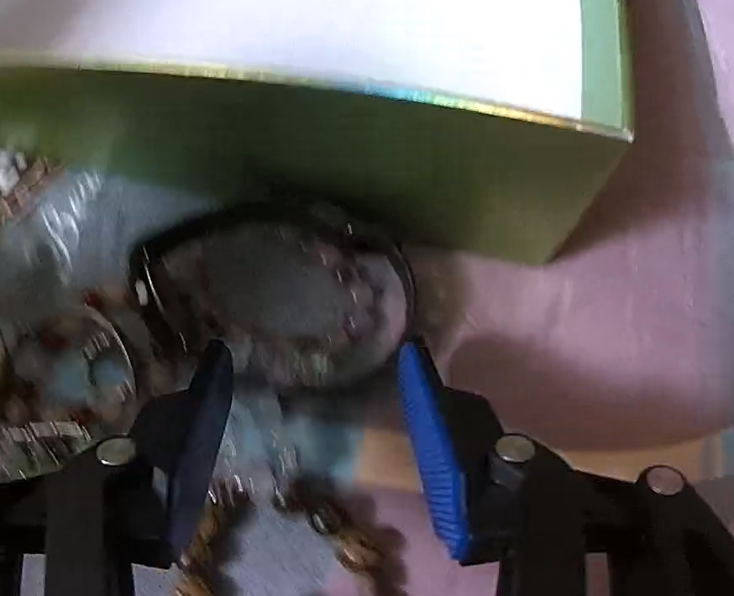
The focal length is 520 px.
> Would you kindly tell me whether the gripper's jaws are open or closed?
Open
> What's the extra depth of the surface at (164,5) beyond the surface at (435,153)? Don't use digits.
Nine centimetres
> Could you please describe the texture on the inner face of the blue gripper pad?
Fine parallel ridges
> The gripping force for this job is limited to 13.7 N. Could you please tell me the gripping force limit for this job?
The gripping force limit is 13.7 N.
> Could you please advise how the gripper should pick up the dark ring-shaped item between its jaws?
Close the jaws gently on the band and lift it slowly, so it doesn't snag on the items around it.
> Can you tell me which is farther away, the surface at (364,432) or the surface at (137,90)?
The surface at (364,432)
